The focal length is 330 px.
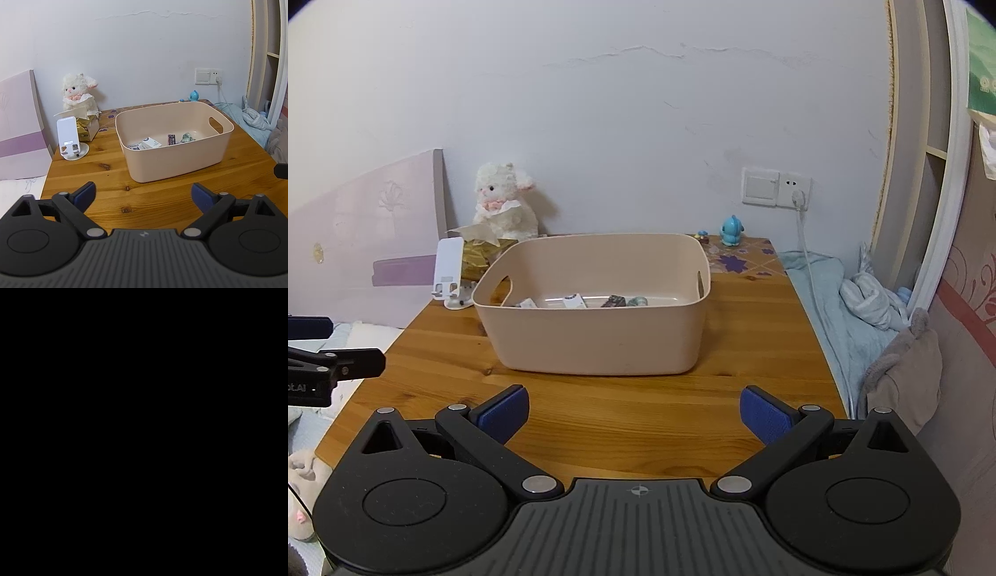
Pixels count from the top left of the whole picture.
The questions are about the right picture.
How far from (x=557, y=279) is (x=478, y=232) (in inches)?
9.19

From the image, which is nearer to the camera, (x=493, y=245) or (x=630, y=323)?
(x=630, y=323)

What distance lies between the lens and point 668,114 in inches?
25.27

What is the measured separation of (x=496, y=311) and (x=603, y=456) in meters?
0.20

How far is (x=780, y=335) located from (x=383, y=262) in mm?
1109

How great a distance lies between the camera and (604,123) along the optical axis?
2.186 ft

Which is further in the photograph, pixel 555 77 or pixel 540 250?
pixel 555 77

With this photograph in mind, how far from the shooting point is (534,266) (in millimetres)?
528

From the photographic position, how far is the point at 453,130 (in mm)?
678

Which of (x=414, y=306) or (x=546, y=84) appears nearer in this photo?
(x=546, y=84)

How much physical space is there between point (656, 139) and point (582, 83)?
22.1 cm

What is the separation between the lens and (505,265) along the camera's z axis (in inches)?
18.86

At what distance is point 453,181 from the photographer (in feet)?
2.51

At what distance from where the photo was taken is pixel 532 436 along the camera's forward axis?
34.9 centimetres

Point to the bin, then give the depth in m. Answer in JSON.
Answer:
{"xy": [598, 342], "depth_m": 0.367}

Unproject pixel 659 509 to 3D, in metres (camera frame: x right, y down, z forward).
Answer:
(0.003, 0.035, 0.051)

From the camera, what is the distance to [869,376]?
45.5 centimetres

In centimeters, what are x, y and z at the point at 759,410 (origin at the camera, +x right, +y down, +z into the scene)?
(4.4, 3.6, 11.4)
